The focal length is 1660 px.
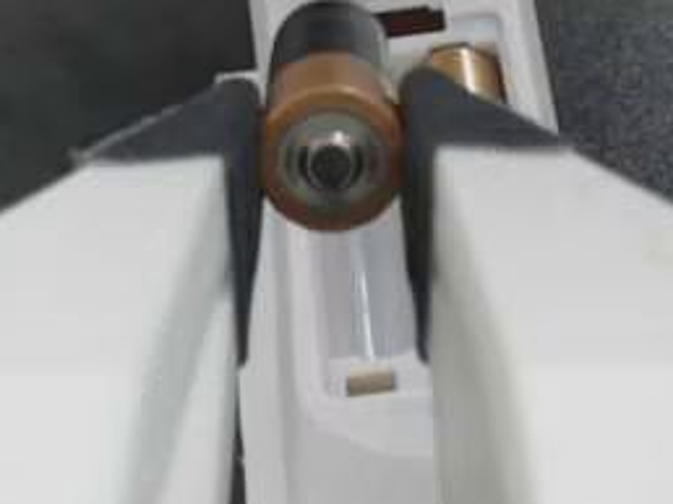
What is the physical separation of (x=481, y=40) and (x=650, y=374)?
0.627 ft

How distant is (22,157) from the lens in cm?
28.2

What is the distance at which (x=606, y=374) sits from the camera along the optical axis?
0.223 ft

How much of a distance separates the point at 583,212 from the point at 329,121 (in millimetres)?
38

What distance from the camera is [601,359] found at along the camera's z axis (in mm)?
69

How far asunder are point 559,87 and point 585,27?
0.01m

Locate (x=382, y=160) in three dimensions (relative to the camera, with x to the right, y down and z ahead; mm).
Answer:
(3, -7, 125)

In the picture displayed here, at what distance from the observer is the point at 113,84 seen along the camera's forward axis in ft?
0.94

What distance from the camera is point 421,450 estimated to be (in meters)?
0.22

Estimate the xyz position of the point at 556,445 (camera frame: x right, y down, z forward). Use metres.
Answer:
(0.008, 0.007, 0.065)

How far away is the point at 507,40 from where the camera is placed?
0.830ft

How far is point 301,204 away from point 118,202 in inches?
1.41

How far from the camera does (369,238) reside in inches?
9.27

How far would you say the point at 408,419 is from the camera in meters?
0.22

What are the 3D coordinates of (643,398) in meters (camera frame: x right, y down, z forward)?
(0.012, 0.006, 0.067)

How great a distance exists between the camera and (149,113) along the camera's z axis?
284 millimetres

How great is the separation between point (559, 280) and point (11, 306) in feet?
0.08
